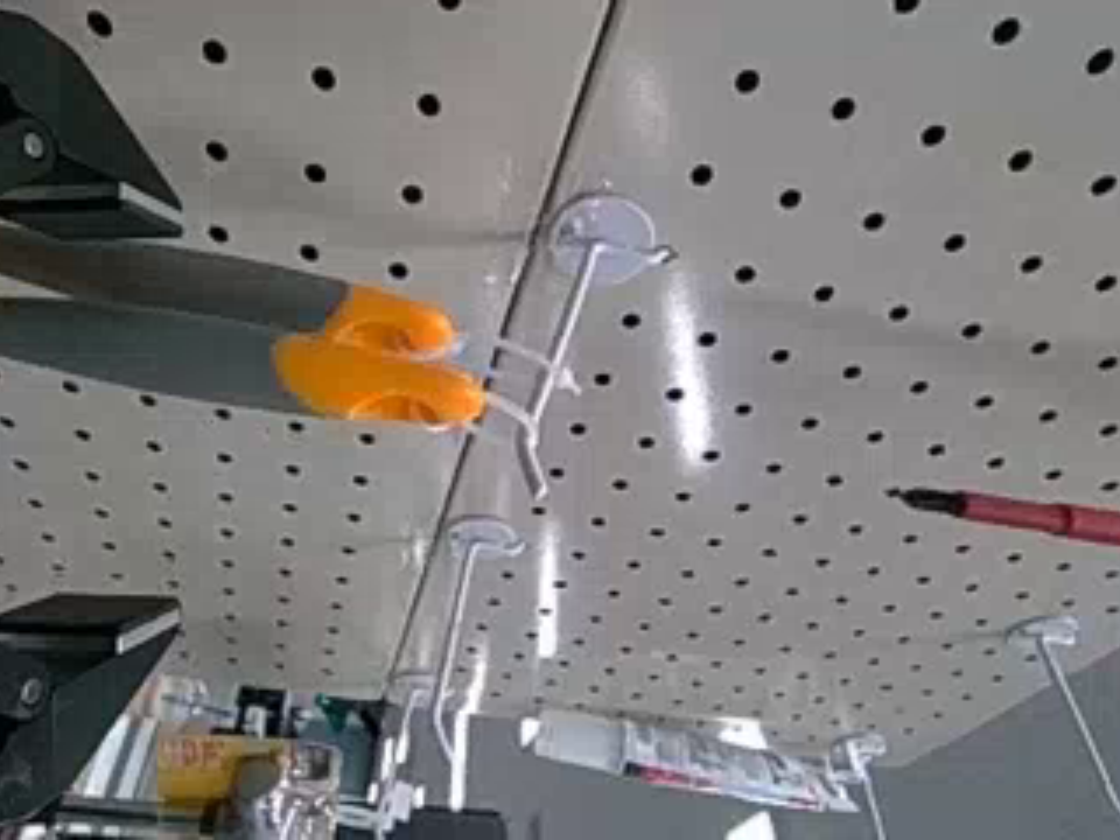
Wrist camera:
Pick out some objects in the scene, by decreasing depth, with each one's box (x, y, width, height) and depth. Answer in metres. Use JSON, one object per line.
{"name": "white metal pegboard hook", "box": [830, 732, 59, 108], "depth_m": 0.522}
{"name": "white metal pegboard hook", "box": [514, 192, 162, 308], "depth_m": 0.239}

